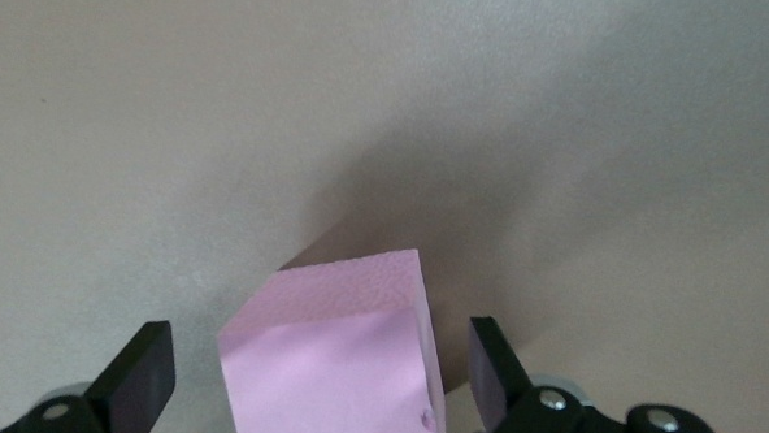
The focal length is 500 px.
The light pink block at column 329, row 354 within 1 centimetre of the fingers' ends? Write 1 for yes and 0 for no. 0
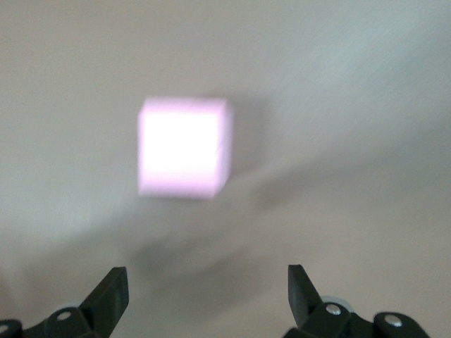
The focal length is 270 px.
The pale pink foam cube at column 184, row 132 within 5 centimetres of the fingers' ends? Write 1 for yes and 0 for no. 0
